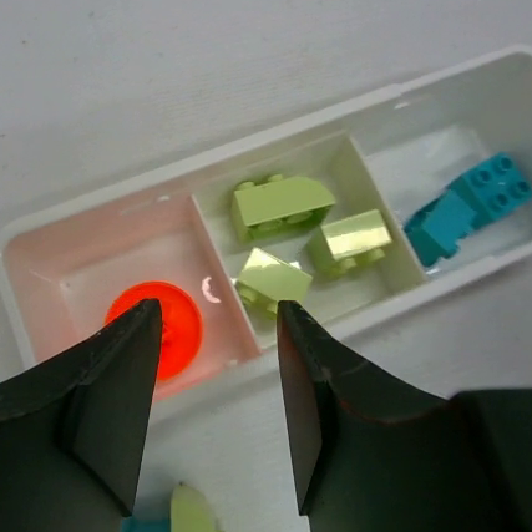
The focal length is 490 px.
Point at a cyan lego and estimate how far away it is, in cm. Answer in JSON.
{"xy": [495, 188], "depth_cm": 27.0}
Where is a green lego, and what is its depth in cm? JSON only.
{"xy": [270, 207], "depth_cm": 23.9}
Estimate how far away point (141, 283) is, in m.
0.259
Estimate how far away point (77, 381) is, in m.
0.083
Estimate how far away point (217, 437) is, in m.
0.245
